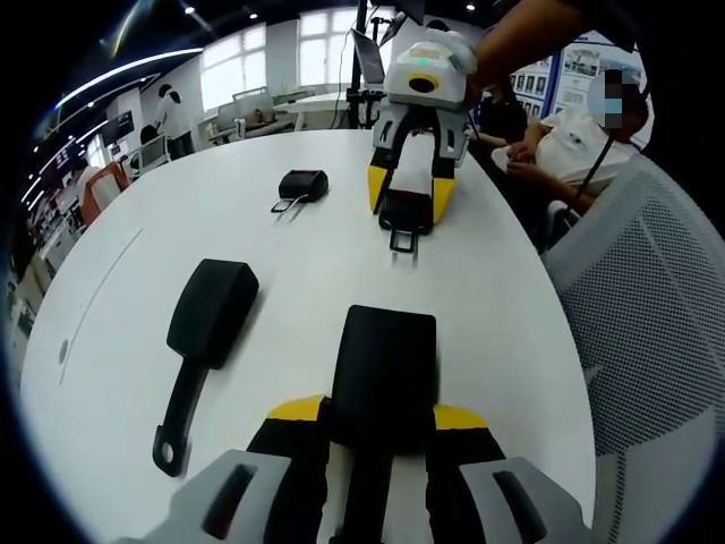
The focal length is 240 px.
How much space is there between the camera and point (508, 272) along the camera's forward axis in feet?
0.629

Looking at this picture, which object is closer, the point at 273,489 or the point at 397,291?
the point at 273,489

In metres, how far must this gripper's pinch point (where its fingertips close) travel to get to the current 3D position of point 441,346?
0.054

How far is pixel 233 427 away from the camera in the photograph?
0.330ft

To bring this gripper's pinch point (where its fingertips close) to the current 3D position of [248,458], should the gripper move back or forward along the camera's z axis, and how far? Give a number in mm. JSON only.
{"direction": "back", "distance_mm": 59}

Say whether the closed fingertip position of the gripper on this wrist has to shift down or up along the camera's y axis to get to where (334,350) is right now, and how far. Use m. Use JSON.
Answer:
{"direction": "up", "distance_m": 0.025}

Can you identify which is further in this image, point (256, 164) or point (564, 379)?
point (256, 164)

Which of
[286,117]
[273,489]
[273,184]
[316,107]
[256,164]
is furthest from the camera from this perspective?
[286,117]

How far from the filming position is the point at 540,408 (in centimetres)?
11.4

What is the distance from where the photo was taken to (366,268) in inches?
7.22

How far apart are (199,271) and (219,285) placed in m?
0.023

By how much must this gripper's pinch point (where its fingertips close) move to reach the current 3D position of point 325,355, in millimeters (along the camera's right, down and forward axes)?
(-31, -22, 20)

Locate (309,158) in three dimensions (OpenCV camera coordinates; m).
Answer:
(-0.107, -0.228, 0.351)

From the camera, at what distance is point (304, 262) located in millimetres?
184

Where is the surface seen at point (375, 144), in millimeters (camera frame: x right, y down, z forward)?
(2, -157, 219)

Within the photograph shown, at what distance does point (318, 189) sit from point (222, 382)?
0.220 metres

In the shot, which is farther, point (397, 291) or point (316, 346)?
point (397, 291)

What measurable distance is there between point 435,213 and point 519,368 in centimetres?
15.9

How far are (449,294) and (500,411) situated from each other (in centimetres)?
9.1

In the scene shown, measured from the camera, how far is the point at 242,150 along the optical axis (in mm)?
423

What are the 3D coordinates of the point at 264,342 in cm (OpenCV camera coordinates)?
(-6.8, 3.1, 13.7)

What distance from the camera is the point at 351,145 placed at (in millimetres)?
405

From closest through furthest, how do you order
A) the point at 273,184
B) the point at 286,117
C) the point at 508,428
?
1. the point at 508,428
2. the point at 273,184
3. the point at 286,117

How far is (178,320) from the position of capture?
115mm

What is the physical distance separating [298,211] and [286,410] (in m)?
0.204

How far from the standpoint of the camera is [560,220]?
619 millimetres

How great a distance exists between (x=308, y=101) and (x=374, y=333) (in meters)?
2.146
